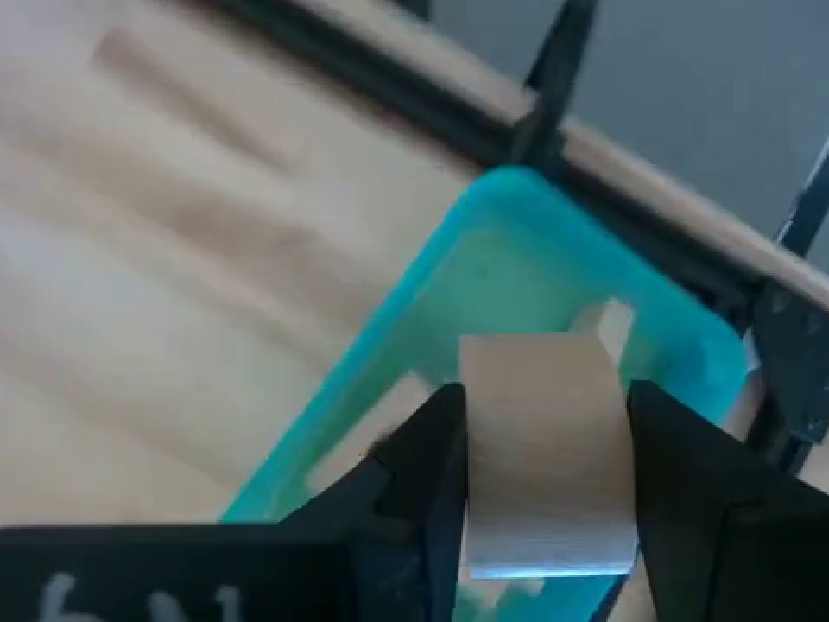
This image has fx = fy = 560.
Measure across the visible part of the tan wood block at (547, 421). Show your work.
Real size ≈ 4.6 cm
Opposite edges: (546, 333), (550, 575)
Apparent size = √((550 - 546)² + (575 - 333)²) = 242 px
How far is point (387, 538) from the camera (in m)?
0.055
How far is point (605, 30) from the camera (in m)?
0.834
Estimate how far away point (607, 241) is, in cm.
20.8
